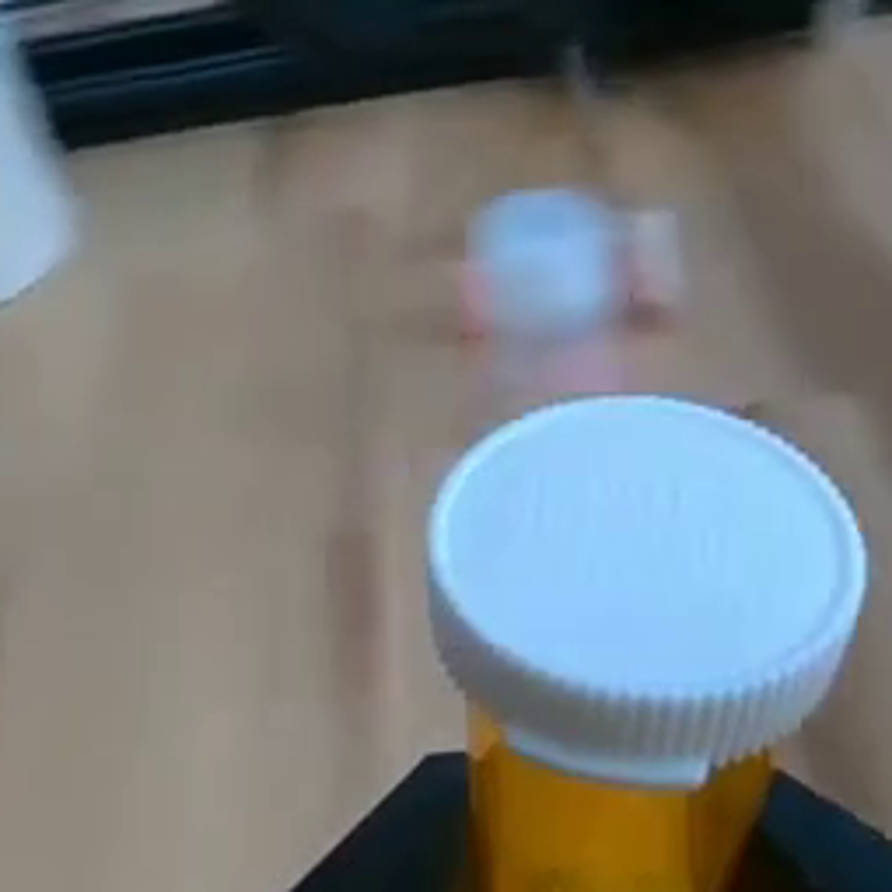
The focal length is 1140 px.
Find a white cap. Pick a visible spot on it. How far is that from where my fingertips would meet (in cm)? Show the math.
Where the fingertips would meet: at (599, 798), depth ≈ 10.9 cm
White cap: at (648, 554), depth ≈ 7.0 cm
Forward = object depth - fingertip depth = 7.0 - 10.9 = -3.9 cm
Right of the fingertips ≈ -0.1 cm
Down from the fingertips ≈ -2.2 cm
Total distance = √(forward² + right² + down²) = √((-3.9)² + (-0.1)² + (-2.2)²) = 4.5 cm
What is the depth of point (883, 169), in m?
0.379
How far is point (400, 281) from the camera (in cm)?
37.6
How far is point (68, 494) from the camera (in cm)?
32.7
